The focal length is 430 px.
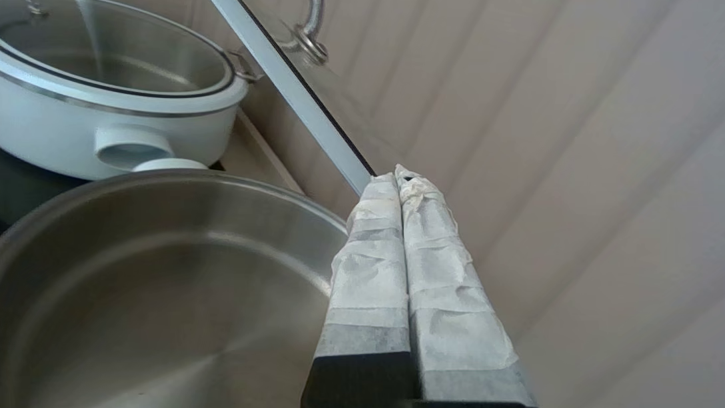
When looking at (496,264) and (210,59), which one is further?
(210,59)

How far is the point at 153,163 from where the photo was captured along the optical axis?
1.442ft

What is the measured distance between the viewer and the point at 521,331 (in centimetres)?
40.7

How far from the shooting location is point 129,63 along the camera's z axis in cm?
69.3

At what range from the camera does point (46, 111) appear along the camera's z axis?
456 mm

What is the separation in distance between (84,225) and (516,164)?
38.3 centimetres

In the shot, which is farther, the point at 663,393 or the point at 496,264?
the point at 496,264

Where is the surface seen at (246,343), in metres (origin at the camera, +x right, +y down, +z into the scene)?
(-0.109, 0.131, 0.404)

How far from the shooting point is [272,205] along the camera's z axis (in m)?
0.460

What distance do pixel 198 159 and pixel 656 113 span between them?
0.508m

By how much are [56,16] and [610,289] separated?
762mm

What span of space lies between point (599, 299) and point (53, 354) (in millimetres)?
436

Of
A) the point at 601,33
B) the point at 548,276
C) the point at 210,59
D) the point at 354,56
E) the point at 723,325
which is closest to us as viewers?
the point at 723,325

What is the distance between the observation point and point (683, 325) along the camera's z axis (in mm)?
308

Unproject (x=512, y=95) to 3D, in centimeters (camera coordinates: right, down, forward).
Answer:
(14.0, -10.1, 40.2)

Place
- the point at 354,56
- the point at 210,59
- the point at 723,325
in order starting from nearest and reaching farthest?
1. the point at 723,325
2. the point at 354,56
3. the point at 210,59

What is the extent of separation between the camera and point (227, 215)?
457 mm

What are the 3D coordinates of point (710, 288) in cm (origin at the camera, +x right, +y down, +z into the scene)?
(24.2, 5.9, 29.5)

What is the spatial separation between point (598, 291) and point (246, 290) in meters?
0.327

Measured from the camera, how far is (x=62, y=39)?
2.051 ft

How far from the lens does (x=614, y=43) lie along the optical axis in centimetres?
33.3

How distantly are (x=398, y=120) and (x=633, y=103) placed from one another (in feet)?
0.830

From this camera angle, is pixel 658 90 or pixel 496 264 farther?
pixel 496 264
